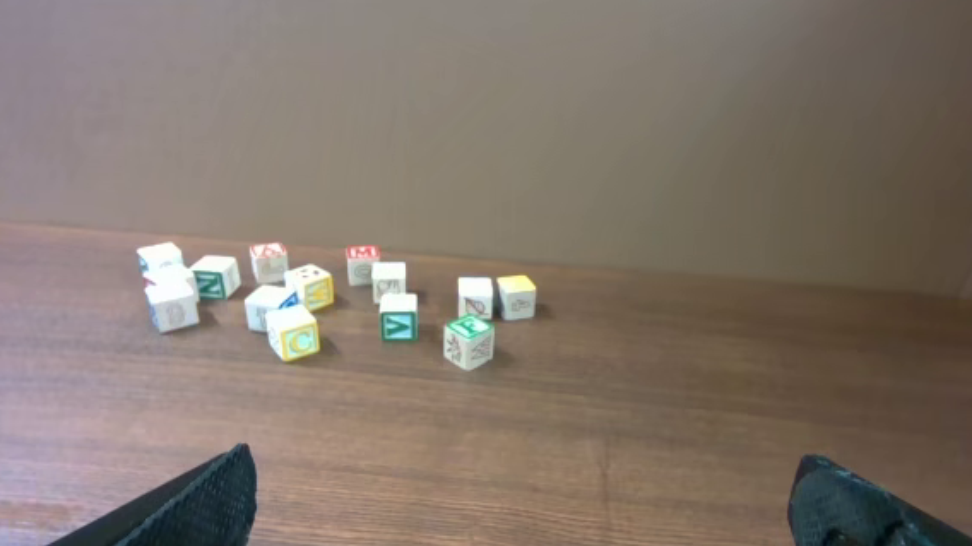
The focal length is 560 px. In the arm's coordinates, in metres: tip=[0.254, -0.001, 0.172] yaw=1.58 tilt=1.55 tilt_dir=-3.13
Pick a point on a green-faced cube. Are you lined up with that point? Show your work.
Green-faced cube: pixel (397, 303)
Going straight down, the gripper lands: below the picture
Error right in the picture ~ -0.097 m
Error up in the picture ~ 0.343 m
Picture right, in the arm's axes = (cos(yaw), sin(yaw)) = (cos(1.58), sin(1.58)) = (-0.009, 1.000)
Picture up, in the arm's axes = (-sin(yaw), cos(yaw)) = (-1.000, -0.009)
Move = error right * picture right + error up * picture up = -0.097 * (-0.009, 1.000) + 0.343 * (-1.000, -0.009) = (-0.342, -0.100) m
Target = tip + move = (0.254, -0.001) + (-0.342, -0.100) = (-0.088, -0.101) m
Distance to move = sqrt((-0.342)**2 + (-0.100)**2) = 0.356 m
Lined up (within 0.02 m)? 0.356 >= 0.02, so no
